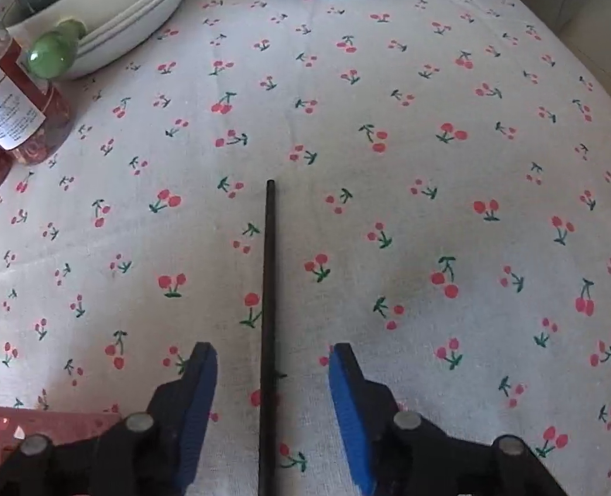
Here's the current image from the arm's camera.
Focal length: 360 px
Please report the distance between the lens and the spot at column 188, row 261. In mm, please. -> 157
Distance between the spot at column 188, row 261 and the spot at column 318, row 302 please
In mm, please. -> 62
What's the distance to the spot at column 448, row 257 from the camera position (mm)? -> 146
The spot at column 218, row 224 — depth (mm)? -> 162
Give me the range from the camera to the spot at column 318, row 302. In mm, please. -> 145
